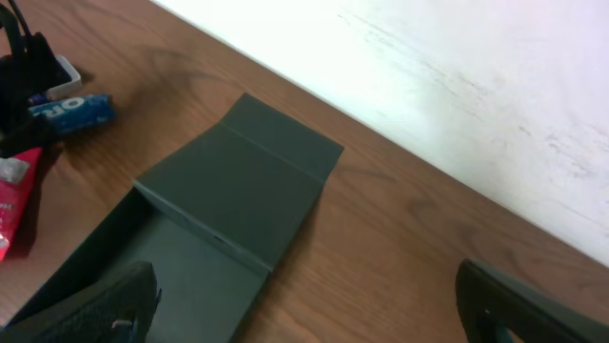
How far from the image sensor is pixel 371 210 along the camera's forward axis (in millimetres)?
485

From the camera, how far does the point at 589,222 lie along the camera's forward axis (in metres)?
0.466

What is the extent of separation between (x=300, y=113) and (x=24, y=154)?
403mm

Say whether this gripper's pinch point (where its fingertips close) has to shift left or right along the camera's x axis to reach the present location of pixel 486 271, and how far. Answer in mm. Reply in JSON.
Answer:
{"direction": "right", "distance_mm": 50}

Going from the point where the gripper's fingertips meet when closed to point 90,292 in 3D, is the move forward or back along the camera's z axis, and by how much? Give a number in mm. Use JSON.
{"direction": "back", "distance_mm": 24}

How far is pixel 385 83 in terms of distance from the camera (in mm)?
477

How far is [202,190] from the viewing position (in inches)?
15.77

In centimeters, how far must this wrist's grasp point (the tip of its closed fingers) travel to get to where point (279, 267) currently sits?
35.1

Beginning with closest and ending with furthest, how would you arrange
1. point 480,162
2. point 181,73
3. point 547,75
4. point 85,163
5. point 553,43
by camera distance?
point 553,43
point 547,75
point 85,163
point 480,162
point 181,73

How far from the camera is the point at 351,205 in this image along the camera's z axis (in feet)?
1.589

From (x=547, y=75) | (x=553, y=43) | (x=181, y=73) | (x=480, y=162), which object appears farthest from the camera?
(x=181, y=73)

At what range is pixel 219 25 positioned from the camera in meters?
0.572

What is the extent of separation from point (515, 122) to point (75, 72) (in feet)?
1.902

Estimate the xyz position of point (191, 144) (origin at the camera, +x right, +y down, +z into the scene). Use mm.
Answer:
(-161, -37, 452)

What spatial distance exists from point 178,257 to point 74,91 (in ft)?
1.072

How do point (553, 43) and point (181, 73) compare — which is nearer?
point (553, 43)

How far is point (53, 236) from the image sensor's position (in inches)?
16.00

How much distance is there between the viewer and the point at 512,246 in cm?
49.1

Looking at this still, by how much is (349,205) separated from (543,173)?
28.6cm

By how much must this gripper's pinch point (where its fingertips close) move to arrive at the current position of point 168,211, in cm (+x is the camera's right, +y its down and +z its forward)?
(-16.9, 1.7, 29.7)

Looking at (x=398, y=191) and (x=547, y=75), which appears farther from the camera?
(x=398, y=191)

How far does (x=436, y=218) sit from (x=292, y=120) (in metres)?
0.286

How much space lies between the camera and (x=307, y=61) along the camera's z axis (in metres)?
0.526

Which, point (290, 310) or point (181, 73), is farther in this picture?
point (181, 73)

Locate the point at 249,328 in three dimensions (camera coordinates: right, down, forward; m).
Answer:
(-0.066, 0.203, 0.394)

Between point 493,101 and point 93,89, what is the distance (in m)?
0.611

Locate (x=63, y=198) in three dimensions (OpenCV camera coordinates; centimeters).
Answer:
(-33.4, 4.0, 42.8)
